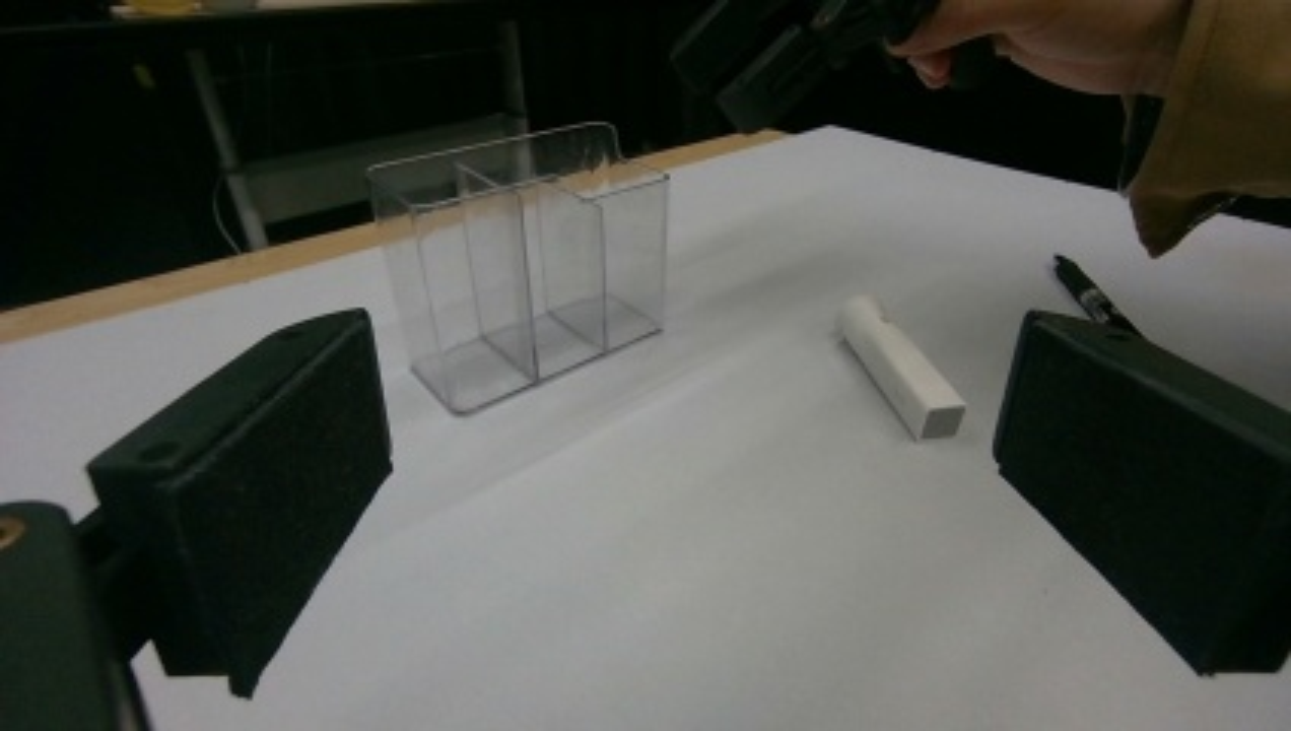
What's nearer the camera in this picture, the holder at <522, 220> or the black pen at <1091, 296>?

holder

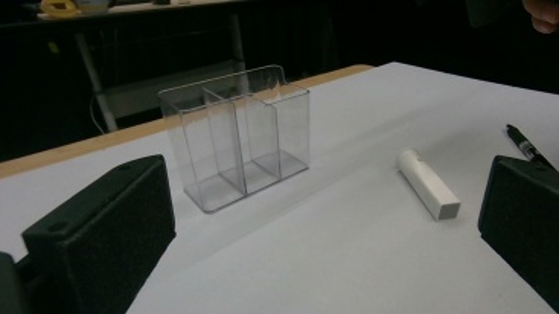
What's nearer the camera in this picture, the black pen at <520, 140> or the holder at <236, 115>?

holder

